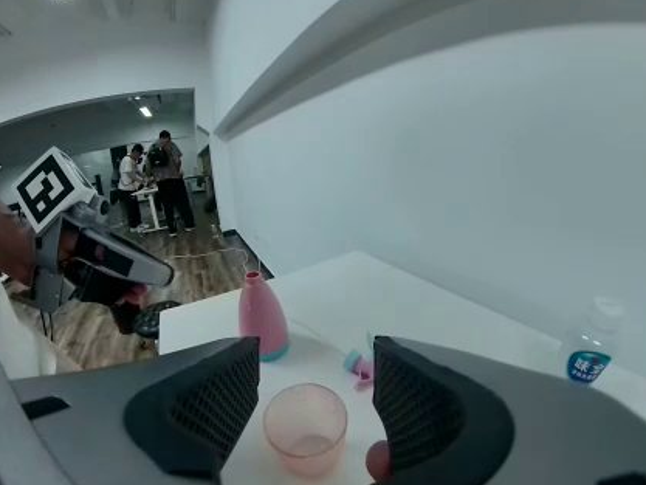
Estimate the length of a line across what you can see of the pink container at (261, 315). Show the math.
True size ~ 7.2 cm
Edge pixels: (238, 324), (281, 309)
Apparent size = sqrt((281 - 238)**2 + (324 - 309)**2) = 46 px
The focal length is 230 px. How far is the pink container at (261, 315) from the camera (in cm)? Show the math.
Distance from the camera = focal length * true size / apparent size = 230 * 7.2 / 46 = 36.0 cm
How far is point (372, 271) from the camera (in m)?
0.628
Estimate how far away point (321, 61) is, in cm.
82.1
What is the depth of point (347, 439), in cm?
22.6
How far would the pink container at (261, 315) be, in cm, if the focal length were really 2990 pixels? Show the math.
Distance from the camera = focal length * true size / apparent size = 2990 * 7.2 / 46 = 468.0 cm
